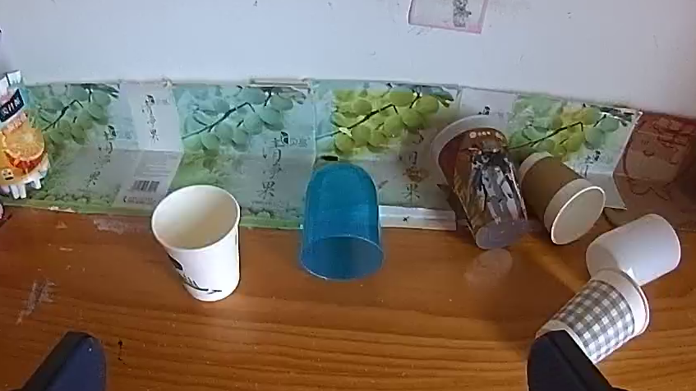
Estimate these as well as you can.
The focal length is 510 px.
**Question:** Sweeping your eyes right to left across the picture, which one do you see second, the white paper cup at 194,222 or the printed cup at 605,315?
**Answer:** the white paper cup

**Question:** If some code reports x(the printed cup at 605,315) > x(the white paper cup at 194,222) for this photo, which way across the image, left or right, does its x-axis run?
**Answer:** right

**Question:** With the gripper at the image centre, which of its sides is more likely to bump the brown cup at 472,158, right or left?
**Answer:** right

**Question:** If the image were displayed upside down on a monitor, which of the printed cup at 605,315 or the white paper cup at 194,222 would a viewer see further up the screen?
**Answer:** the printed cup

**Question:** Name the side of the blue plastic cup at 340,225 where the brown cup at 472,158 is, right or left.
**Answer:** right

